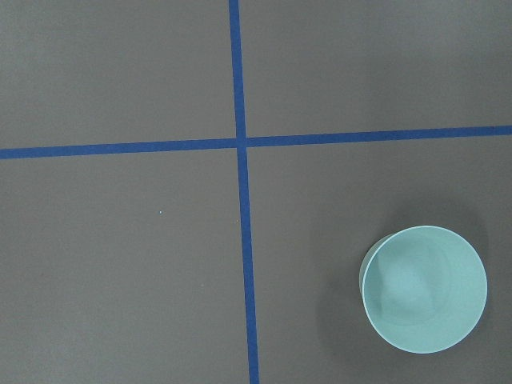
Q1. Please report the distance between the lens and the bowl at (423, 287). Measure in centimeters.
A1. From the lens, the bowl at (423, 287) is about 39.0 cm away.

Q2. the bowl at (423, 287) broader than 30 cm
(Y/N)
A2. N

